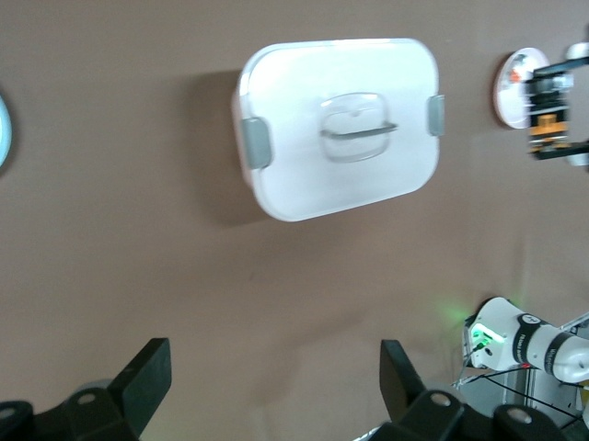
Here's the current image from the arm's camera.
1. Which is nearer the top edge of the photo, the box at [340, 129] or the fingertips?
The box at [340, 129].
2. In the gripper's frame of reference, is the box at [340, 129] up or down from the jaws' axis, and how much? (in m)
Up: 0.17 m.
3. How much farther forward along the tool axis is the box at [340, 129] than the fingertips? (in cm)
About 37 cm.
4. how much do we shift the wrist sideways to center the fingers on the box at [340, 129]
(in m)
Right: 0.07 m.
